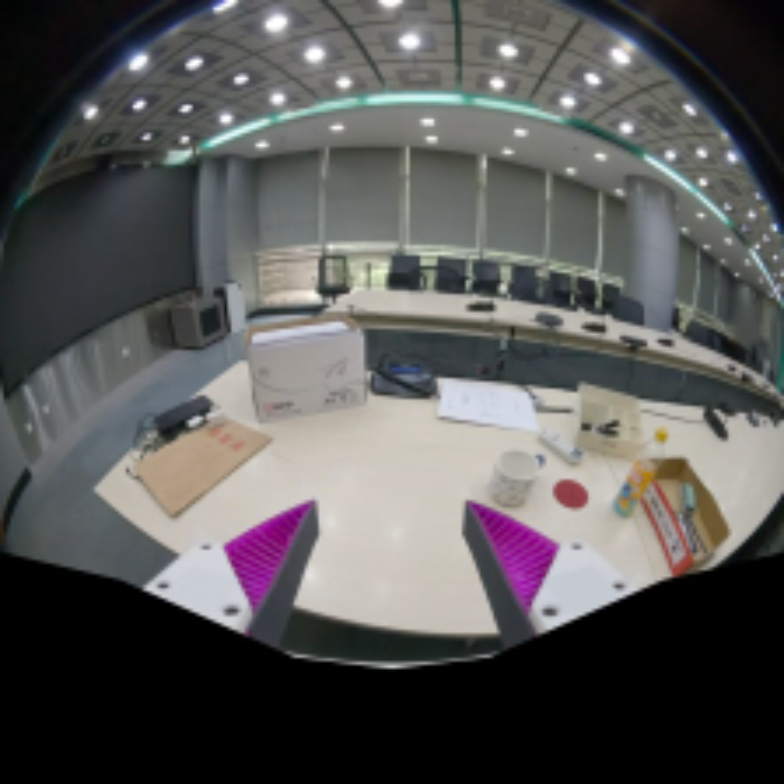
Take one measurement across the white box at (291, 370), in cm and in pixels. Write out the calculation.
Real size ≈ 30.2 cm
Edge pixels: (250, 376), (361, 362)
Apparent size = √((361 − 250)² + (376 − 362)²) = 112 px
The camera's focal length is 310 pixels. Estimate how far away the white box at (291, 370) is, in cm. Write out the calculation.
Depth = focal length × real size ÷ apparent size = 310 × 30.2 ÷ 112 = 83.6 cm
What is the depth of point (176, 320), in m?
3.280
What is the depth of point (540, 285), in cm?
507.4
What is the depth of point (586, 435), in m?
0.687
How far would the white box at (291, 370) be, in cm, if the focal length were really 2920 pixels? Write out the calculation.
Depth = focal length × real size ÷ apparent size = 2920 × 30.2 ÷ 112 = 787.4 cm
